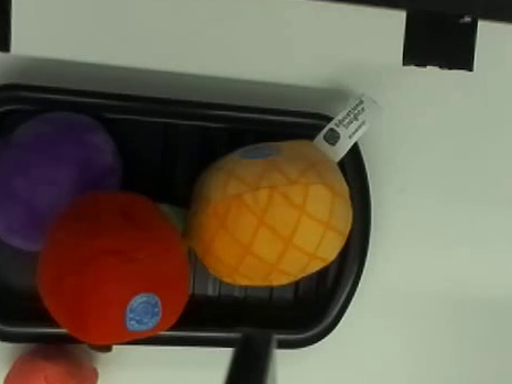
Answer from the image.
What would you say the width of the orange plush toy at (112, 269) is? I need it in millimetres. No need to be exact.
approximately 78 millimetres

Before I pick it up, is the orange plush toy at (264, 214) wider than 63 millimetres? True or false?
true

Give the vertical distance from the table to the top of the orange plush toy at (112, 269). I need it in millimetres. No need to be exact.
approximately 109 millimetres

